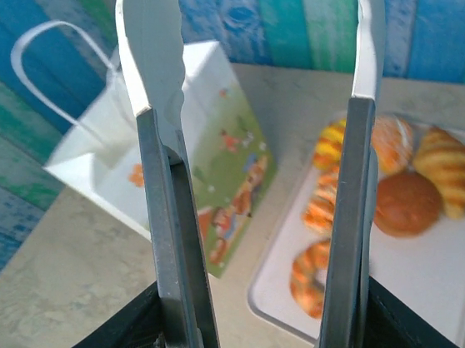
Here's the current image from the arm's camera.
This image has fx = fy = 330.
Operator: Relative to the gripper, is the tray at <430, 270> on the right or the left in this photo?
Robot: right
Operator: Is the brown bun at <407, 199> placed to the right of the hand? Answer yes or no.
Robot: yes
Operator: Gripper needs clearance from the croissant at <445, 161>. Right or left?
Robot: left
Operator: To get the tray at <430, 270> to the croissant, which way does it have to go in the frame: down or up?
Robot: up
